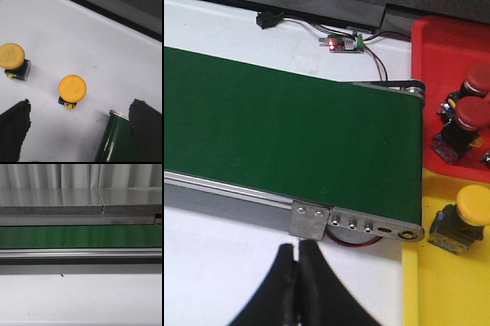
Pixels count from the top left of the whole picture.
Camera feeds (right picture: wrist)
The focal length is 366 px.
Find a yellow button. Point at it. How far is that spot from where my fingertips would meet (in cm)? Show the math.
Where the fingertips would meet: pixel (303, 271), depth ≈ 11.7 cm
Yellow button: pixel (478, 204), depth ≈ 31.1 cm
Forward = object depth - fingertip depth = 31.1 - 11.7 = 19.4 cm
Right of the fingertips ≈ 15.1 cm
Down from the fingertips ≈ -0.3 cm
Total distance = √(forward² + right² + down²) = √(19.4² + 15.1² + (-0.3)²) = 24.6 cm
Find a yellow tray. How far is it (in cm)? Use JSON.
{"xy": [461, 299], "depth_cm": 34.3}
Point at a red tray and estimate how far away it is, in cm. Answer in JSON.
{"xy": [438, 45], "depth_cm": 52.5}
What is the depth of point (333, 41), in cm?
52.1
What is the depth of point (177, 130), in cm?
33.9
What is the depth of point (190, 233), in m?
0.361
